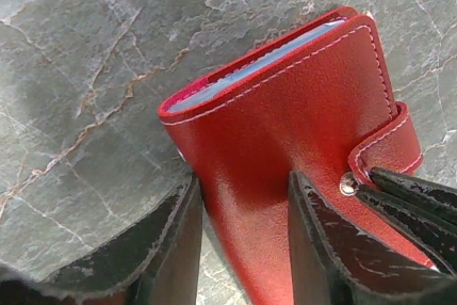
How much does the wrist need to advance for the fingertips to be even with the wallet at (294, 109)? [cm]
1.3 cm
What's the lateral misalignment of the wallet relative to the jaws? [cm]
right 1.5 cm
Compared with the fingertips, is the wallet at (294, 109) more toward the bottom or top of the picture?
top
